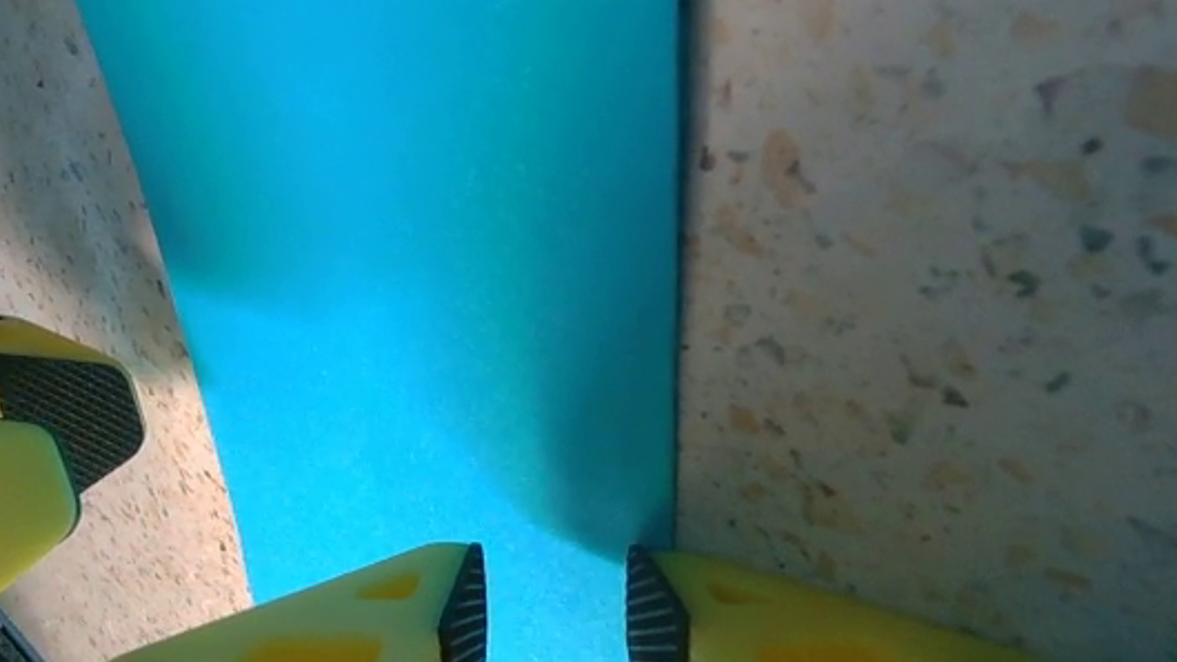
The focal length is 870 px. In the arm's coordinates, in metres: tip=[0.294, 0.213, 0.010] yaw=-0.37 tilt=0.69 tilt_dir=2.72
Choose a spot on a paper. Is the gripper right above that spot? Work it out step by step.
Paper: pixel (416, 98)
Where the gripper would land: (590, 561)
Error right in the image ≈ -0.021 m
Error up in the image ≈ 0.049 m
Image right, in the arm's axes = (cos(yaw), sin(yaw)) = (cos(-0.37), sin(-0.37)) = (0.932, -0.362)
Image up, in the arm's axes = (-sin(yaw), cos(yaw)) = (0.362, 0.932)
Move = error right × image right + error up × image up = -0.021 × (0.932, -0.362) + 0.049 × (0.362, 0.932) = (-0.002, 0.053) m
Goal = tip + move = (0.294, 0.213) + (-0.002, 0.053) = (0.292, 0.266) m
Length of the move = √((-0.002)² + 0.053²) = 0.053 m
Lined up (within 0.02 m)? 0.053 ≥ 0.02, so no
